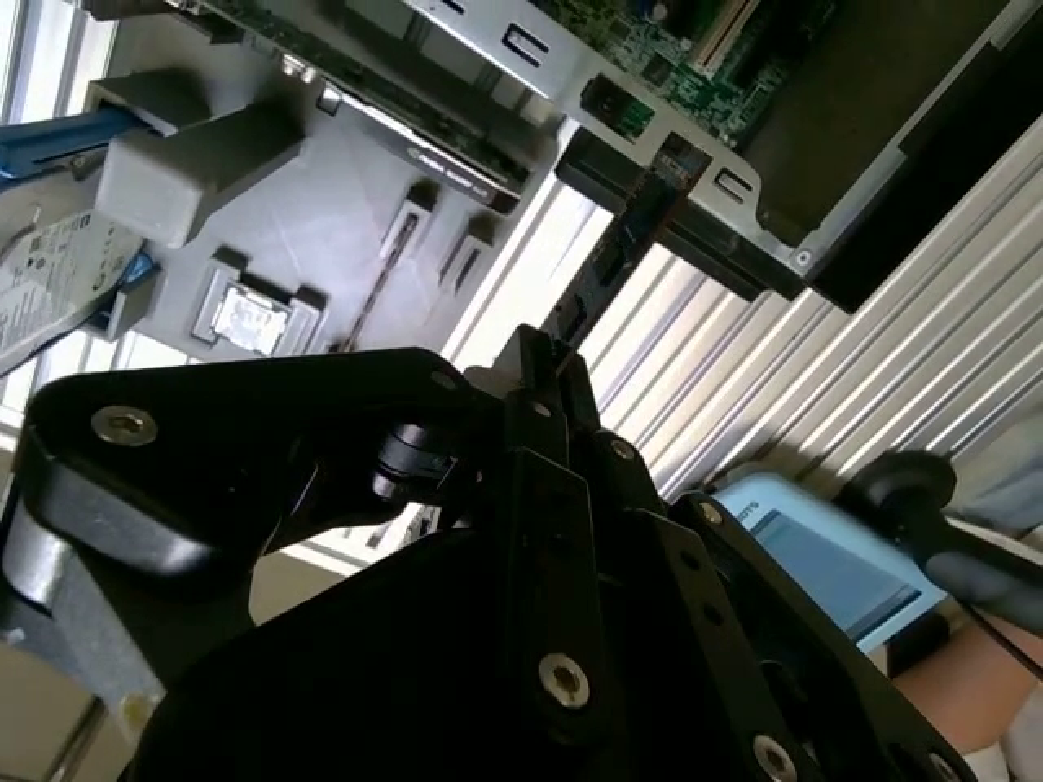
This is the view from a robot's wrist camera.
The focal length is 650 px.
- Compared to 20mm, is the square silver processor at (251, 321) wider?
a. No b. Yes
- b
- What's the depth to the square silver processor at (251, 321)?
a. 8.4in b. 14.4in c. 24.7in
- b
